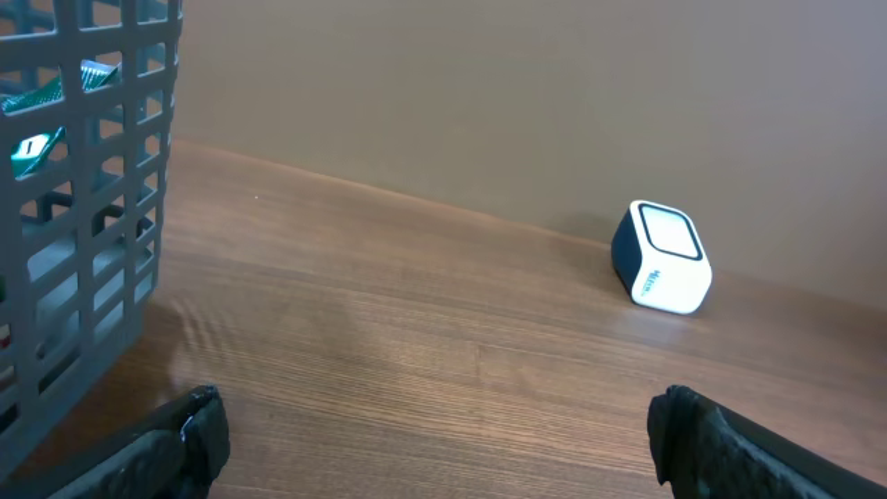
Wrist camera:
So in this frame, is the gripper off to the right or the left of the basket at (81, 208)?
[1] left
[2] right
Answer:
[2]
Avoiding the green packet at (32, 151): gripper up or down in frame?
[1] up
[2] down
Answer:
[2]
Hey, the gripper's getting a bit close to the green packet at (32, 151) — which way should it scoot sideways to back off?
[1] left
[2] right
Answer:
[2]
